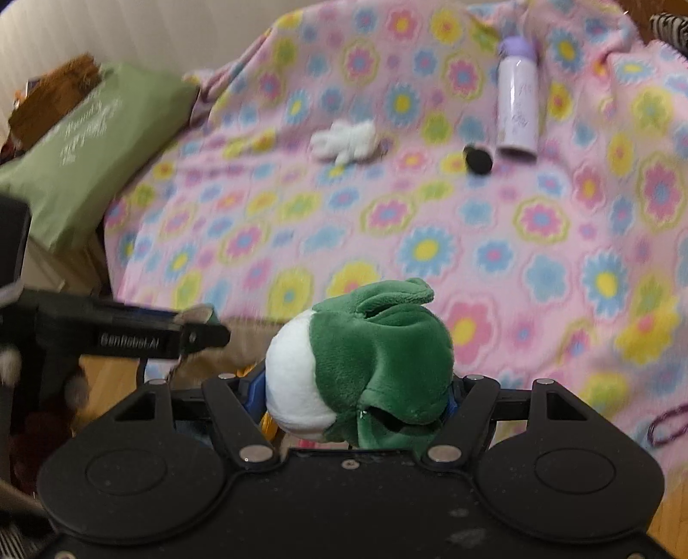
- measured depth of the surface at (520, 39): 31.9 cm
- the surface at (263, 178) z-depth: 50.8 cm
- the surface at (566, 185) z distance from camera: 32.7 cm
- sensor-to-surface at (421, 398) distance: 9.0 cm
